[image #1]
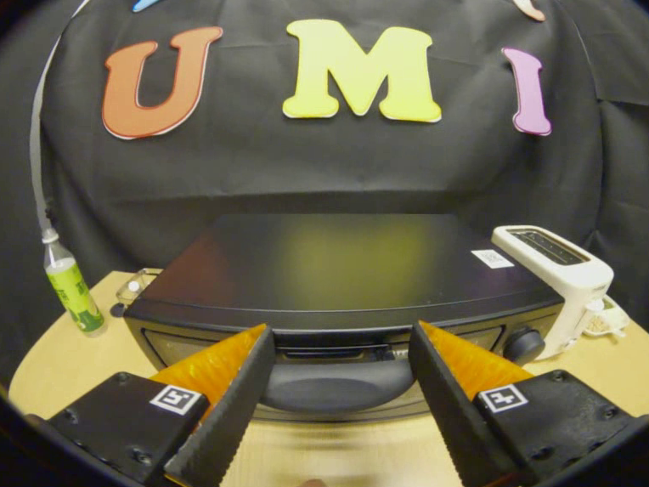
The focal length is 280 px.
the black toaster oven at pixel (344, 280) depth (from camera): 7.6 inches
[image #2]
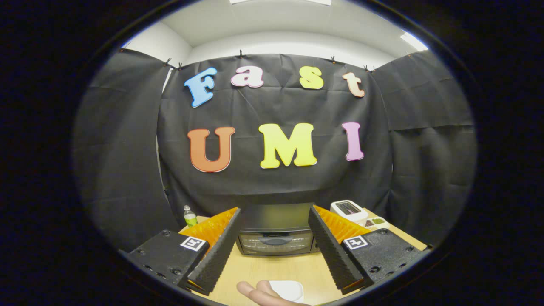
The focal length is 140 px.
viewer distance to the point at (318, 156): 32.2 inches
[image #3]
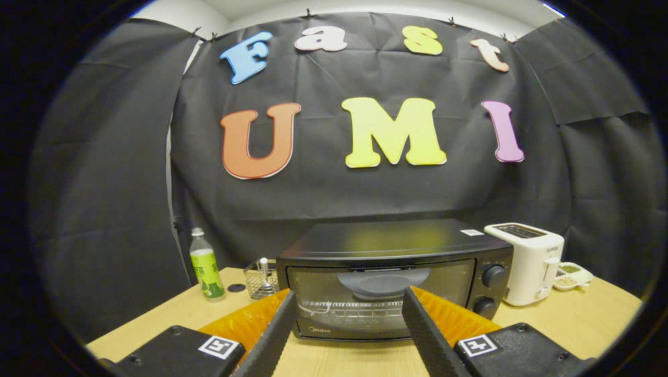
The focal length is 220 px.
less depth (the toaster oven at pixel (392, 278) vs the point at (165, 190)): the toaster oven at pixel (392, 278)
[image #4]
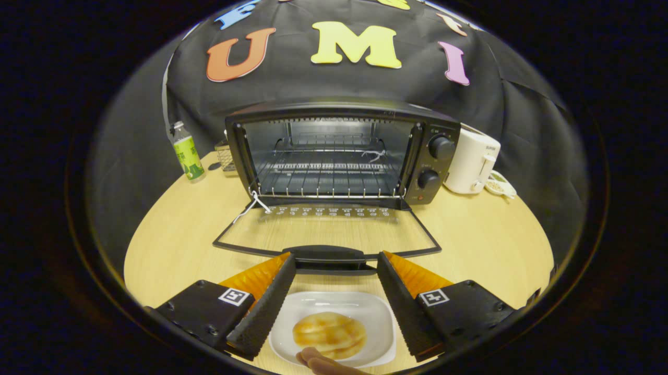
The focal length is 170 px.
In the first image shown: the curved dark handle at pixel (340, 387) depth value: 4.6 inches
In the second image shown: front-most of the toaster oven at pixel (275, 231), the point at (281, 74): the toaster oven at pixel (275, 231)
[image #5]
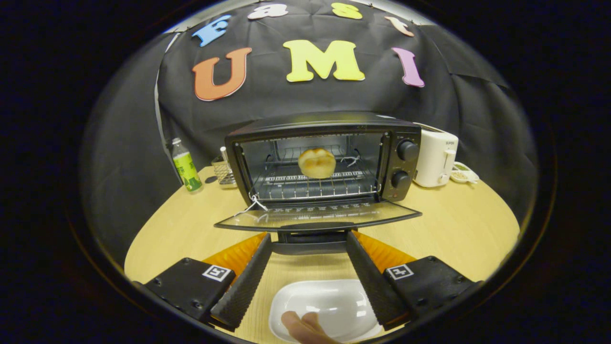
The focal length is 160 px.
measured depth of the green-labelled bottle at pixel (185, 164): 13.9 inches
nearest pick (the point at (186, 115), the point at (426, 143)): the point at (426, 143)
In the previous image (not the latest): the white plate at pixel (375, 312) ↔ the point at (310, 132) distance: 16.6 inches
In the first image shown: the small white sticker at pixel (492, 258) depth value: 8.5 inches
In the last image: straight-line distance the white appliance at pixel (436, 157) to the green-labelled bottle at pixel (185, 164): 26.1 inches
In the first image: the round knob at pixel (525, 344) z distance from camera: 5.9 inches
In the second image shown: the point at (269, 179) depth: 30.8 inches
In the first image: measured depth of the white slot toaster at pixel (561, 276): 8.8 inches
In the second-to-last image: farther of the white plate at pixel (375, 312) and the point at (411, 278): the white plate at pixel (375, 312)
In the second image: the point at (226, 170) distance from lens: 30.3 inches
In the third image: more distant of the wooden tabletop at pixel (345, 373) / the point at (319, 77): the point at (319, 77)
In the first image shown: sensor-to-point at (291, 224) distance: 12.0 inches
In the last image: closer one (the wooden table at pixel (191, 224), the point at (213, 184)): the wooden table at pixel (191, 224)
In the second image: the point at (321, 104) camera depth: 34.4 inches
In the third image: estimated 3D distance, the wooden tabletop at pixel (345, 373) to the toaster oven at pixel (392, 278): 6.8 inches
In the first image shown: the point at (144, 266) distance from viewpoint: 21.6 inches
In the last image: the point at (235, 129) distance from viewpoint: 22.3 inches
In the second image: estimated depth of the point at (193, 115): 30.5 inches
